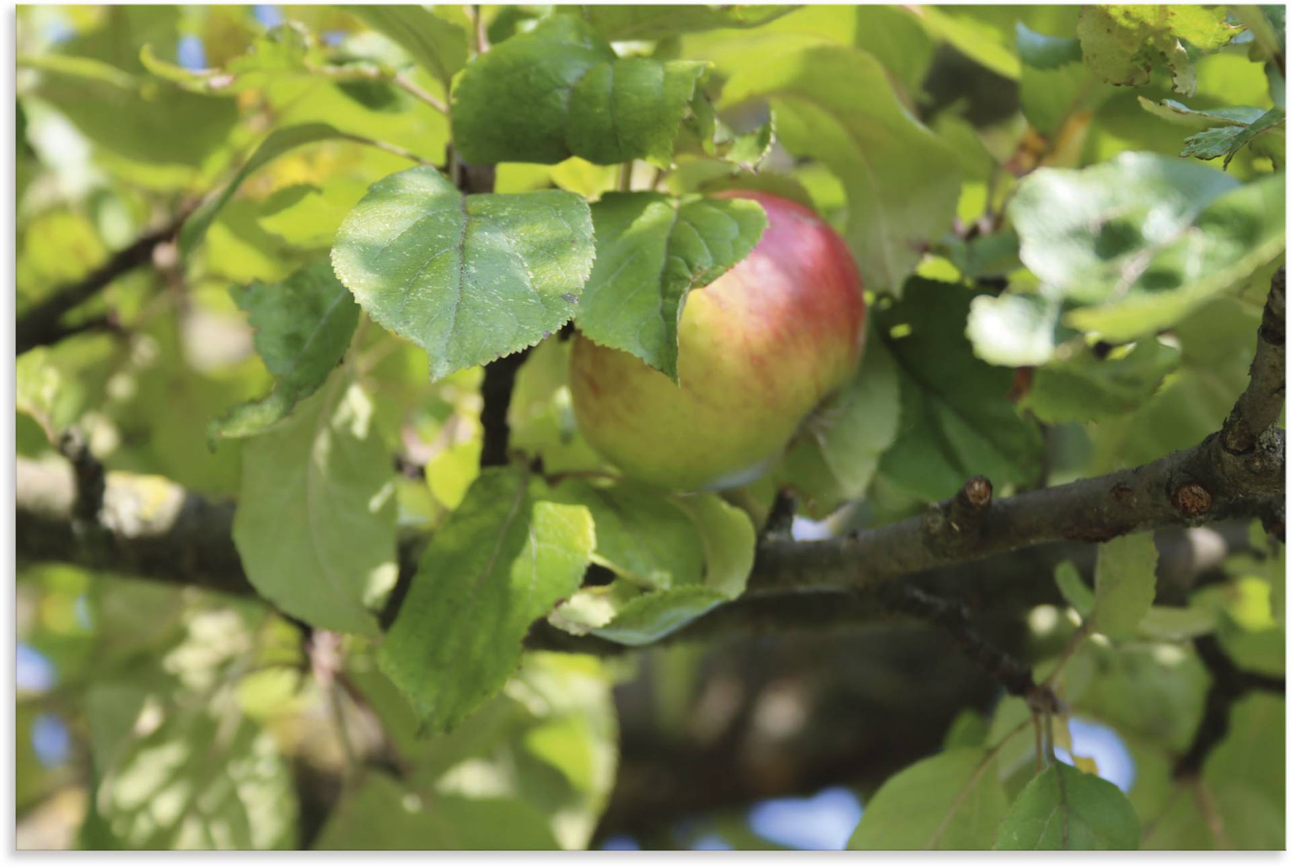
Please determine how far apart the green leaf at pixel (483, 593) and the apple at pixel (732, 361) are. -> 7.6 cm
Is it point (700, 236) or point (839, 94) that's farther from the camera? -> Point (839, 94)
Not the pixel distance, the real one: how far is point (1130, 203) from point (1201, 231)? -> 1.3 cm
